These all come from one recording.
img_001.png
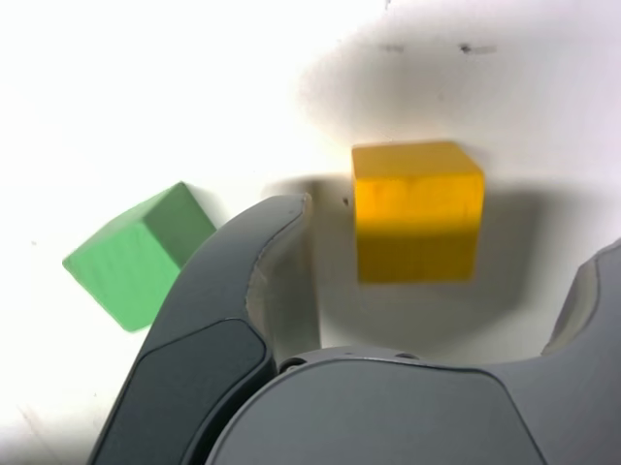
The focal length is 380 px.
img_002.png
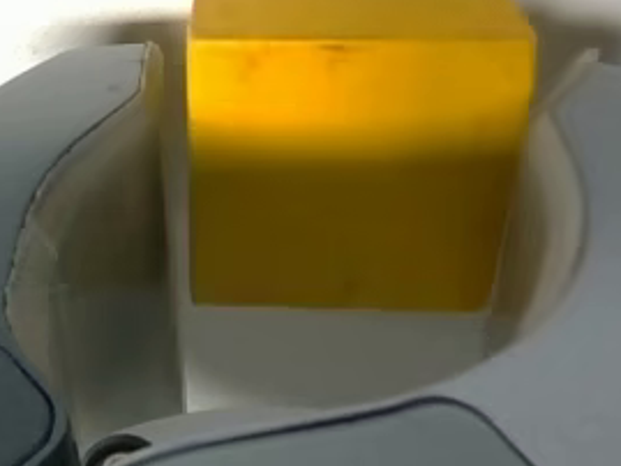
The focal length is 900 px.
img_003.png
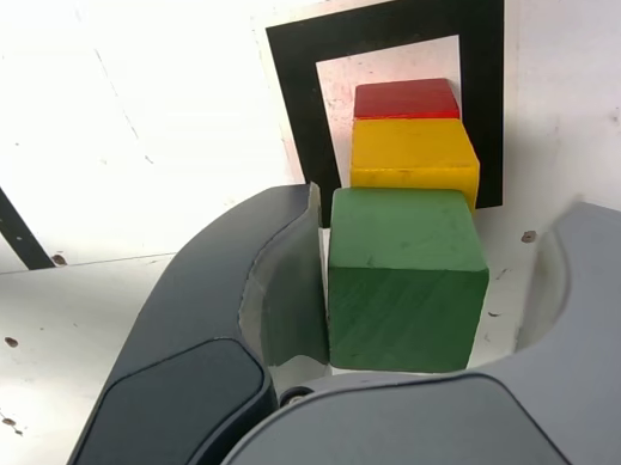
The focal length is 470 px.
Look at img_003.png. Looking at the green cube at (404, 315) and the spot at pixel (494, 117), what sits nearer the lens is the green cube at (404, 315).
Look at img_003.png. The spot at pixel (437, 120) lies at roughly 0.17 meters from the camera.
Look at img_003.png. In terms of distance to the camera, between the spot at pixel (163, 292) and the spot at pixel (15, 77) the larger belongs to the spot at pixel (15, 77).
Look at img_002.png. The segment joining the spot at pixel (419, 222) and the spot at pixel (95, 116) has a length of 0.04 meters.
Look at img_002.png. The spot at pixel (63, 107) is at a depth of 0.10 meters.
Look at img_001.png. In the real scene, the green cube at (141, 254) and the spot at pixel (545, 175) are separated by 0.16 meters, point to point.
